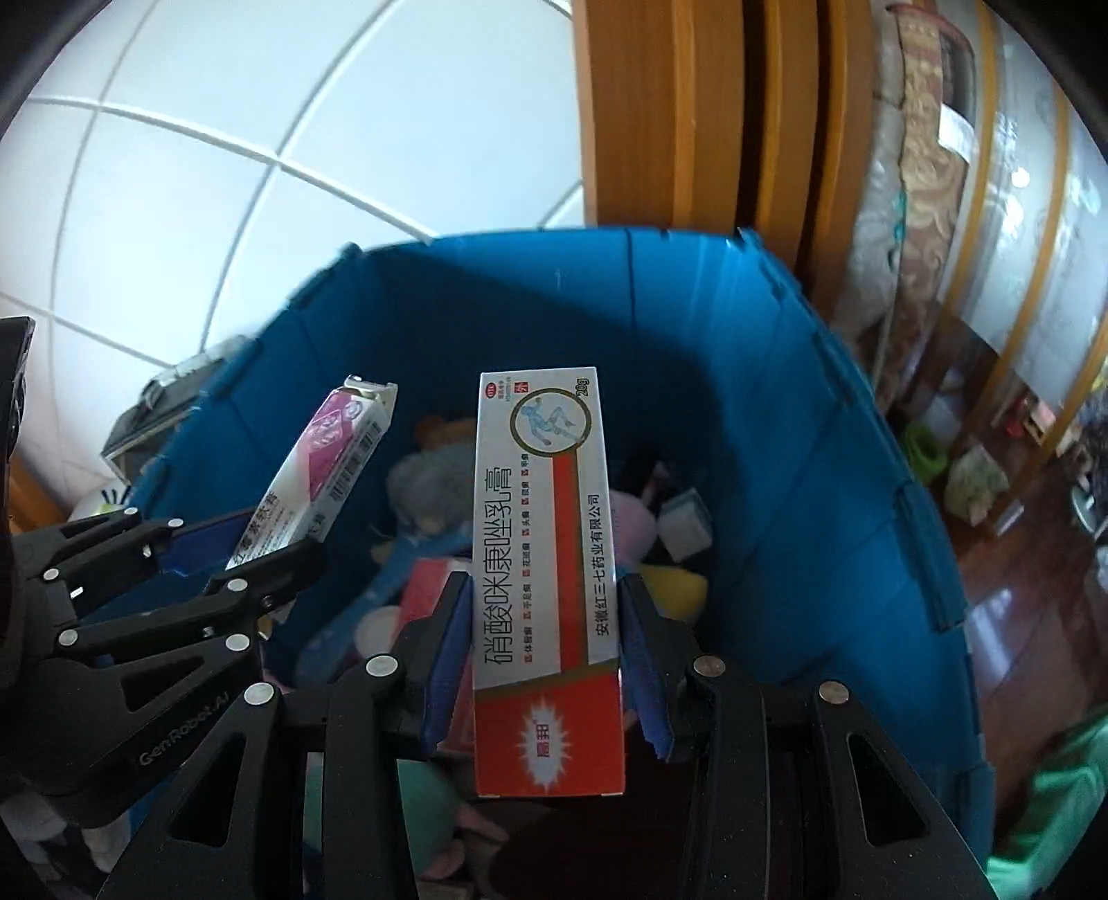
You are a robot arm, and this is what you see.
Question: Which is further into the scene, the open blue crate or the red-and-white cream box?
Answer: It's the open blue crate.

Question: More than 2.1 centimetres wide: is that true of the red-and-white cream box?
Answer: yes

